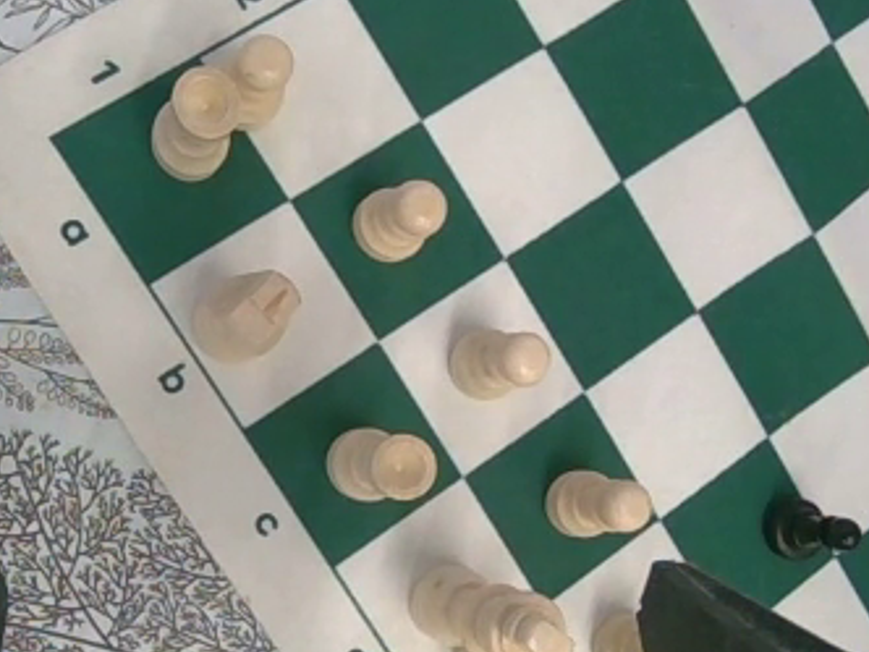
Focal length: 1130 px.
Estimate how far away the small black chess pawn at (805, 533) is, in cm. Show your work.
True size ~ 2.1 cm
Endpoints: (765, 515), (849, 552)
Apparent size = sqrt((849 - 765)**2 + (552 - 515)**2) = 92 px
Depth = focal length * true size / apparent size = 1130 * 2.1 / 92 = 25.8 cm
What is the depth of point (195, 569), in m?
0.246
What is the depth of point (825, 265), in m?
0.287
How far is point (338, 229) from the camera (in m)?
0.253
